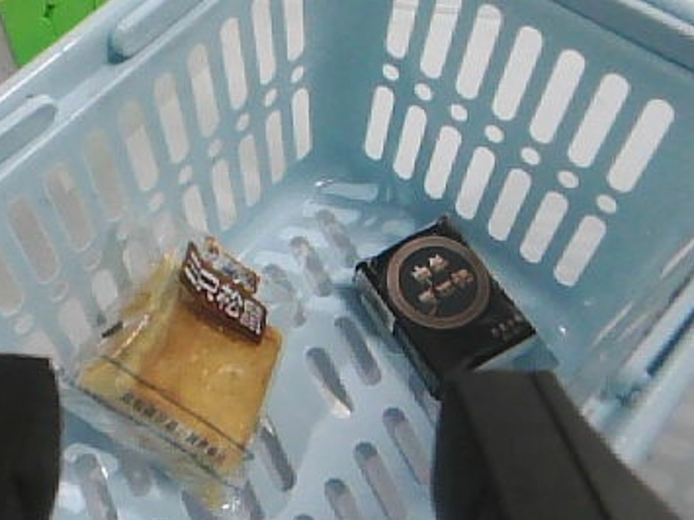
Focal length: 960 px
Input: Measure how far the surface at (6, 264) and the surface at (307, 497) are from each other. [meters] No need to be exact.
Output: 0.17 m
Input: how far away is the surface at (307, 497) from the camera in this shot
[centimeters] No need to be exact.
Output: 44 cm
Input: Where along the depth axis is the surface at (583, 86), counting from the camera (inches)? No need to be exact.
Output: 15 in
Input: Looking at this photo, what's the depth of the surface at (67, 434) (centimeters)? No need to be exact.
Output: 44 cm
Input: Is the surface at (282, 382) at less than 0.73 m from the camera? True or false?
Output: true
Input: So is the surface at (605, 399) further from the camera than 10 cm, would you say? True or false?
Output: true
